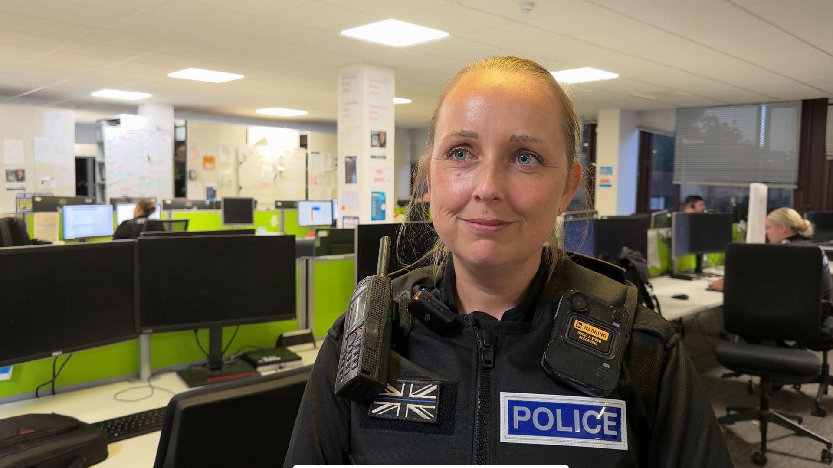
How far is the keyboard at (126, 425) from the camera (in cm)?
176.4
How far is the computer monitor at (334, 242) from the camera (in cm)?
386.1
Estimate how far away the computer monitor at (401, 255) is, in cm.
277.7
